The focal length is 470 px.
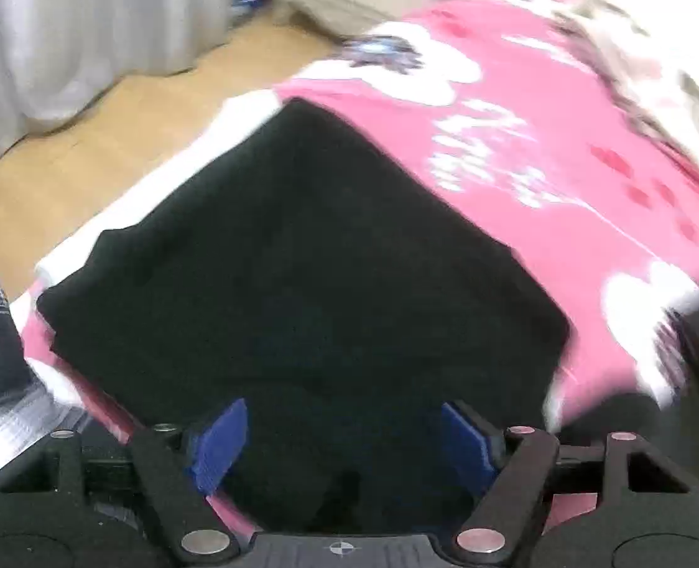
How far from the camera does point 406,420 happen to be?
24.3 centimetres

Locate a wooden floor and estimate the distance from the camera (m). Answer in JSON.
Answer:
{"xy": [106, 150], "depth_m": 0.985}

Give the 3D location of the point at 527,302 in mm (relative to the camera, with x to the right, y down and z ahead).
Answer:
(121, 12, 302)

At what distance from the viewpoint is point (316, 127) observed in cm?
30.8

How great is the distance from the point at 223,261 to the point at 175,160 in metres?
0.091

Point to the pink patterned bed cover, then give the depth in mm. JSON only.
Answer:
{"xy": [560, 150], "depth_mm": 502}

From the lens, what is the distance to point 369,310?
10.40 inches

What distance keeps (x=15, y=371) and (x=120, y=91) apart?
1262mm

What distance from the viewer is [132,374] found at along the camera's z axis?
0.210 metres

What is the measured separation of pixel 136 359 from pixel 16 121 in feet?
3.574

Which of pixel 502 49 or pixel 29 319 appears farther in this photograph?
pixel 502 49

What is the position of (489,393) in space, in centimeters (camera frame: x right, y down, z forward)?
(8.4, 6.5, 26.6)

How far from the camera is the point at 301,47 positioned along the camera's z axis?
1397 millimetres

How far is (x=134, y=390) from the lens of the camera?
207mm

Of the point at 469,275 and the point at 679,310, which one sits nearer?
the point at 469,275

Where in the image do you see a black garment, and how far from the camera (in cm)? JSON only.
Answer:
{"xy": [305, 262], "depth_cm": 26.6}

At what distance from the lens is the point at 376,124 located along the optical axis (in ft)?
1.385

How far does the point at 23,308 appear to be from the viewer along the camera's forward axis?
24.3 centimetres

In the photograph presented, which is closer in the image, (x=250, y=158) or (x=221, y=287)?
(x=221, y=287)

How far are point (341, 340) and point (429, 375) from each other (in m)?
0.054
